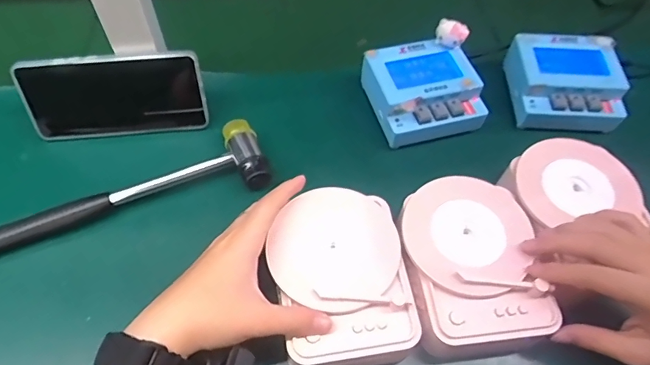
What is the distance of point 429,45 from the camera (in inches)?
18.79

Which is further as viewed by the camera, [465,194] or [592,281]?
[465,194]

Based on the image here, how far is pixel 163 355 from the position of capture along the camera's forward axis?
0.278 metres

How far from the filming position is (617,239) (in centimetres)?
32.7

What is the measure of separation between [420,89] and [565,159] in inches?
5.70

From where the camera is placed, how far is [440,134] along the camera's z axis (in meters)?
0.456

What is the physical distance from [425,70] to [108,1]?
298mm

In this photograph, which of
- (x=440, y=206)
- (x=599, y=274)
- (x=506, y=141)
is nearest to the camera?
(x=599, y=274)

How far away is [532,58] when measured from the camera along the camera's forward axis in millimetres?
476

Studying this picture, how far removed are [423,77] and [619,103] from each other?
0.198m

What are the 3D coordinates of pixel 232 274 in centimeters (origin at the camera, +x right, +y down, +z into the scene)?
(-6.3, 6.2, 31.1)

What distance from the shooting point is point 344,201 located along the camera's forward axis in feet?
1.228

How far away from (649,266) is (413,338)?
0.166m

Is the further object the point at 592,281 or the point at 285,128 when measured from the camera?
the point at 285,128

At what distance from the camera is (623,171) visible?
39.1 cm

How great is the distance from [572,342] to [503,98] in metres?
0.279

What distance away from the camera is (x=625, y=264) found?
1.027ft

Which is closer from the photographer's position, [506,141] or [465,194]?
[465,194]

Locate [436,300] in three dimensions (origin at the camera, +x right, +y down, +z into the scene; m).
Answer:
(0.082, 0.087, 0.337)

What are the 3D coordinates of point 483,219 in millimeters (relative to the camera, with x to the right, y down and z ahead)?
(128, 30, 370)

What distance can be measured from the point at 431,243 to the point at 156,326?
20.4cm

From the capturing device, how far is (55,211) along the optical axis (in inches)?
15.82

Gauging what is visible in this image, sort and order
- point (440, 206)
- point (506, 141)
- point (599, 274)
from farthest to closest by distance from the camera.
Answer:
point (506, 141)
point (440, 206)
point (599, 274)
